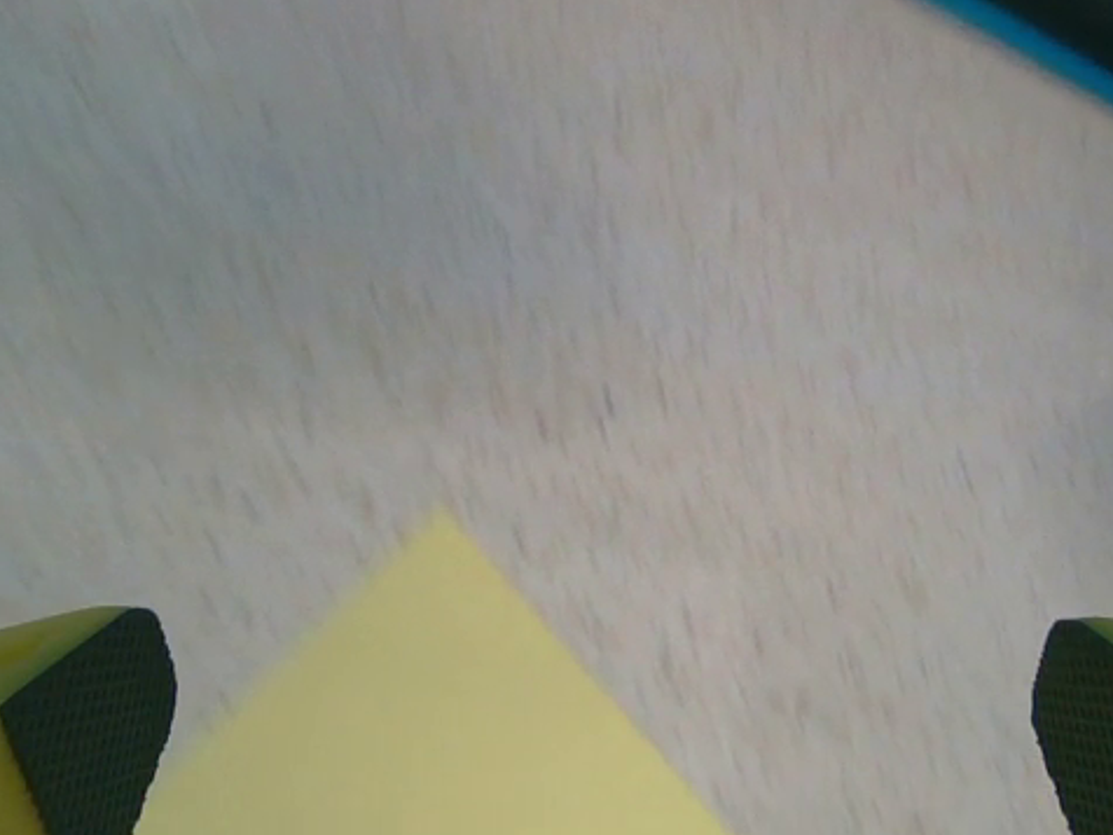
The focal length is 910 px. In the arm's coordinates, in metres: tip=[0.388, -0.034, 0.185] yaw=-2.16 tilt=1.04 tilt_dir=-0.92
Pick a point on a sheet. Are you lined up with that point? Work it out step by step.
Sheet: pixel (452, 747)
Where the gripper would land if lowered straight down: (280, 732)
Offset right in the image ≈ 0.046 m
Offset up in the image ≈ -0.002 m
Image right, in the arm's axes = (cos(yaw), sin(yaw)) = (cos(-2.16), sin(-2.16)) = (-0.556, -0.831)
Image up, in the arm's axes = (-sin(yaw), cos(yaw)) = (0.831, -0.556)
Move = offset right × image right + offset up × image up = 0.046 × (-0.556, -0.831) + (-0.002) × (0.831, -0.556) = (-0.027, -0.037) m
New position = tip + move = (0.388, -0.034) + (-0.027, -0.037) = (0.361, -0.071) m
Distance to move = √((-0.027)² + (-0.037)²) = 0.046 m
Lined up (within 0.02 m)? 0.046 ≥ 0.02, so no
